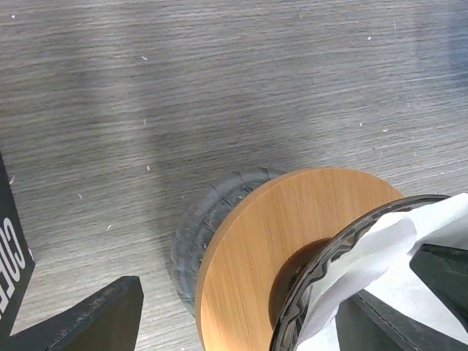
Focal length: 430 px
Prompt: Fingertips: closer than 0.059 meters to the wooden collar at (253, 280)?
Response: Yes

